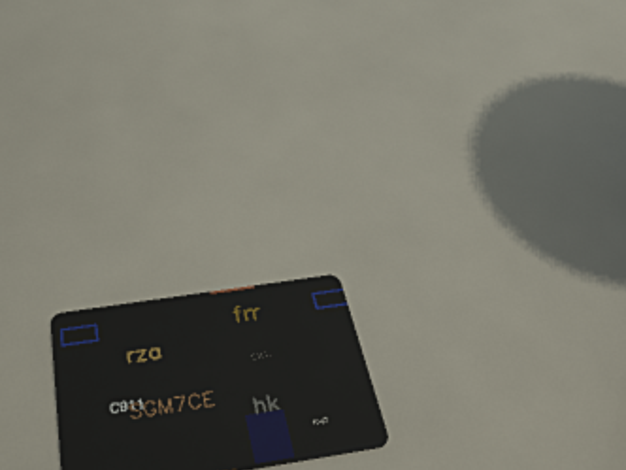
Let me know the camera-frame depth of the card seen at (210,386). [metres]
0.203 meters
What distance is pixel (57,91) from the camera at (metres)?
0.258 meters
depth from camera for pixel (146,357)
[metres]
0.205 meters
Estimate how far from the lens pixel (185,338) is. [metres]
0.210 meters
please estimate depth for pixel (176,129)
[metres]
0.255 meters
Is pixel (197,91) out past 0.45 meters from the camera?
No
